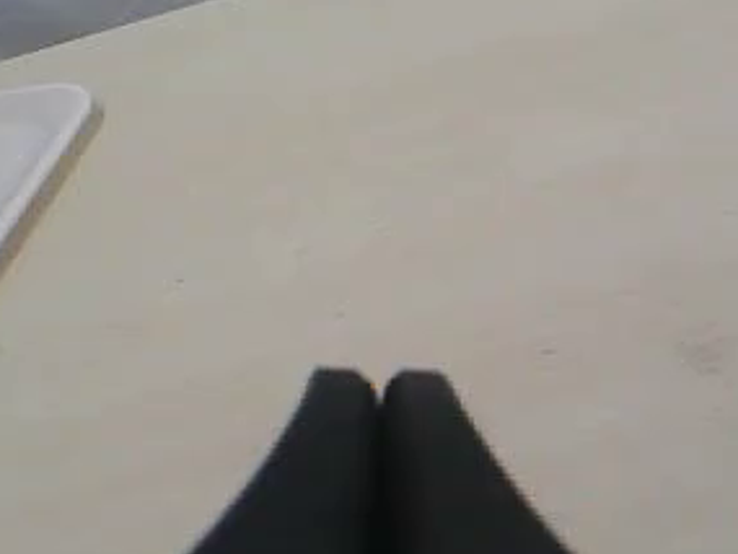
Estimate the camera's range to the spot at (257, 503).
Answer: 4 inches
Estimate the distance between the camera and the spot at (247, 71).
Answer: 24 inches
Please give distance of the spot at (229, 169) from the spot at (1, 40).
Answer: 31 inches
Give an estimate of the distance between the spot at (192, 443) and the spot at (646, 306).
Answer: 6 inches
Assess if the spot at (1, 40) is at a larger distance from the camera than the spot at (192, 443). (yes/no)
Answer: yes
